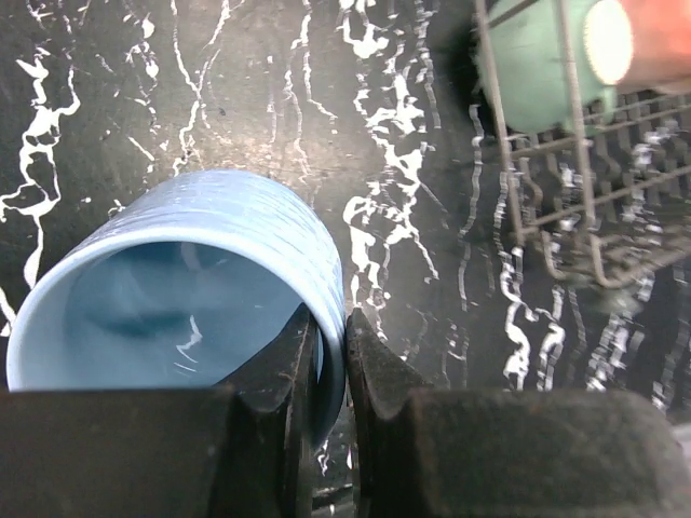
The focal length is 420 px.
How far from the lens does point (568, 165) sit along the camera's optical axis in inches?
13.99

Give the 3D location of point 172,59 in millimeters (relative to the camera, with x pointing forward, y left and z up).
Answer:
(241, 95, 116)

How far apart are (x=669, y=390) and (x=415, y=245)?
357 millimetres

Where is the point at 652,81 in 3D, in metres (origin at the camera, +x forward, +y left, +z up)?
(0.293, -0.221, 0.127)

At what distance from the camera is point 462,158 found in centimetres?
31.8

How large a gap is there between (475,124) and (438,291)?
129 millimetres

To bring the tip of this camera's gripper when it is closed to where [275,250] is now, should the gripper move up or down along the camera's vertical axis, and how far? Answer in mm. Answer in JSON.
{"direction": "up", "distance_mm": 22}

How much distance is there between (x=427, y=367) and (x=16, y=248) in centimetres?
27.8

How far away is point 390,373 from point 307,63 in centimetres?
23.7

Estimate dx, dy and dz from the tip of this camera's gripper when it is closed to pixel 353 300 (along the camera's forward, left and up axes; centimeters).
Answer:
(15.0, -1.3, -0.8)

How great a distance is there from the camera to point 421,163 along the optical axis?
30.5 centimetres

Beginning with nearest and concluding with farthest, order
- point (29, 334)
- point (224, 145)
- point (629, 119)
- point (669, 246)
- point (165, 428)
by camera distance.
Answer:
1. point (165, 428)
2. point (29, 334)
3. point (224, 145)
4. point (669, 246)
5. point (629, 119)

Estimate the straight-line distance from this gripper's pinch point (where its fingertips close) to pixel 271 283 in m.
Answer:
0.050

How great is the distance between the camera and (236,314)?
191 mm

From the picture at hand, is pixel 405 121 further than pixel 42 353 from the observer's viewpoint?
Yes

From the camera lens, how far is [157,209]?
4.63 inches

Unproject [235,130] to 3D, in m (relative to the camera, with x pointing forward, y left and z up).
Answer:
(0.258, 0.062, 0.080)

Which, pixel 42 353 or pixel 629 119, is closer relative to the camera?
pixel 42 353

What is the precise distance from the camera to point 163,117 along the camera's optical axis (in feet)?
0.795

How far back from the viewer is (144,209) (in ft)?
0.393

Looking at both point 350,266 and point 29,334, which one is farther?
point 350,266

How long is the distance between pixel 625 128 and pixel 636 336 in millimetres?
200

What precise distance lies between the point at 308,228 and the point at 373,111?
17.0cm

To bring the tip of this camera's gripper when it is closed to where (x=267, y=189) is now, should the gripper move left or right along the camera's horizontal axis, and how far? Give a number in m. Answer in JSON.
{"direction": "left", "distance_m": 0.024}

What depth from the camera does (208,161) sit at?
25.4 cm

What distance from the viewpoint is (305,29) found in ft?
0.870

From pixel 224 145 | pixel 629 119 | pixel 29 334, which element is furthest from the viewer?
pixel 629 119
